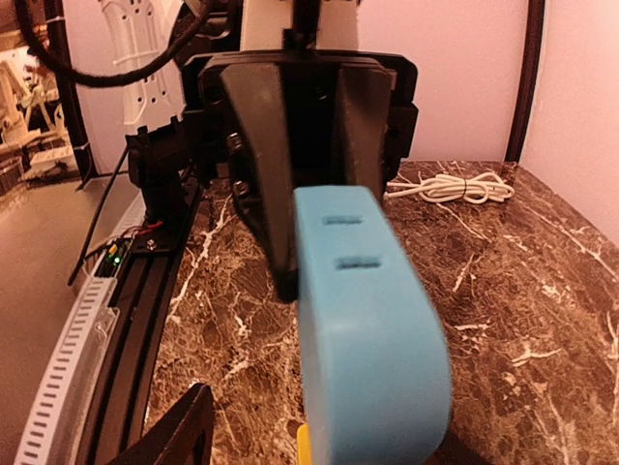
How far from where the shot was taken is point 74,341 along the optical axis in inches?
11.37

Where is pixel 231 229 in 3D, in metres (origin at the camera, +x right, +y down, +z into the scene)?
(-0.097, -0.006, 0.463)

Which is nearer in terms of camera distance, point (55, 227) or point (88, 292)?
point (88, 292)

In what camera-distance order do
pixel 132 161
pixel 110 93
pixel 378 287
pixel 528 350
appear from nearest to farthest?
pixel 378 287 → pixel 528 350 → pixel 132 161 → pixel 110 93

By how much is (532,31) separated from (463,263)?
606 mm

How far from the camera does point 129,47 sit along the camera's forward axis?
319mm

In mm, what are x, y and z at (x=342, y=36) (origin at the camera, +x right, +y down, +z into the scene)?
(19, -87, 129)

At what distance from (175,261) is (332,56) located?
1.155 ft

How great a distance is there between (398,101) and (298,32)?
53 millimetres

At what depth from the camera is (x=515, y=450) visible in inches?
7.50

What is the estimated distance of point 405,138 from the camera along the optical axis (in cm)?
14.8

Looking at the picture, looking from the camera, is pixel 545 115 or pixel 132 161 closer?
pixel 132 161

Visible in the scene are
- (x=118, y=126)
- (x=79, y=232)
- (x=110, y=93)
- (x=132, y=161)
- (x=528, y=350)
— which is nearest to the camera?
(x=528, y=350)

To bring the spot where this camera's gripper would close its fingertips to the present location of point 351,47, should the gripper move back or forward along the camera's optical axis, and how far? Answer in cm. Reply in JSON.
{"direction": "forward", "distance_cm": 4.0}

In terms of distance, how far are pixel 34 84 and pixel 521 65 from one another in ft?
4.829

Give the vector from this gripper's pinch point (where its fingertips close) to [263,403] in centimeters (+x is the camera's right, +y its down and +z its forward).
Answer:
(-3.1, 8.9, 15.6)

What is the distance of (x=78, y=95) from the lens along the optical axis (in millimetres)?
544

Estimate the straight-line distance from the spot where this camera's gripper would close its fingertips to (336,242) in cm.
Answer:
6.4

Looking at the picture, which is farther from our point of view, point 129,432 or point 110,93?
point 110,93

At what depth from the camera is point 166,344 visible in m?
0.298

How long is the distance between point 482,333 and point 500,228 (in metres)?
0.226

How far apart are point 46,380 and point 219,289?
22.0cm

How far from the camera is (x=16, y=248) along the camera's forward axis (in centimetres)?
42.4

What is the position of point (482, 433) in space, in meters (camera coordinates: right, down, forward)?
(0.150, 0.164, 0.210)

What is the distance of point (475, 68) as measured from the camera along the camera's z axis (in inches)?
23.76

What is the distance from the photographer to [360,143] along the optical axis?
0.092 meters

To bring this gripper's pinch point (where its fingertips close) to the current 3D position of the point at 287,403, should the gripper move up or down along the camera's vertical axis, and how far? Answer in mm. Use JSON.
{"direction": "down", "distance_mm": 89}
